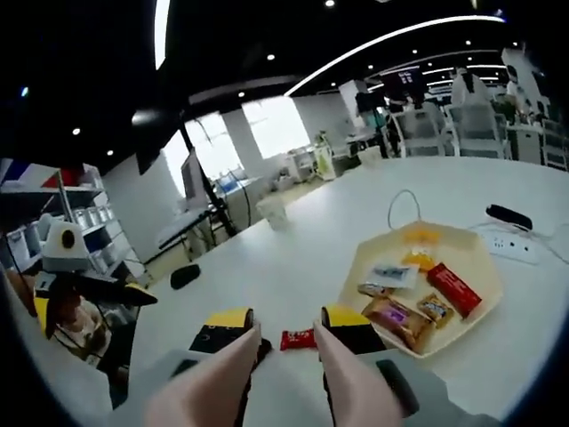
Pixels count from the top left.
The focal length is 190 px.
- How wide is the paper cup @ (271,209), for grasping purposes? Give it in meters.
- Around 0.065 m
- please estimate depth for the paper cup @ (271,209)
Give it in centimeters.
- Around 52.6 cm
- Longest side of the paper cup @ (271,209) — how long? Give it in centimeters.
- Around 9.4 cm
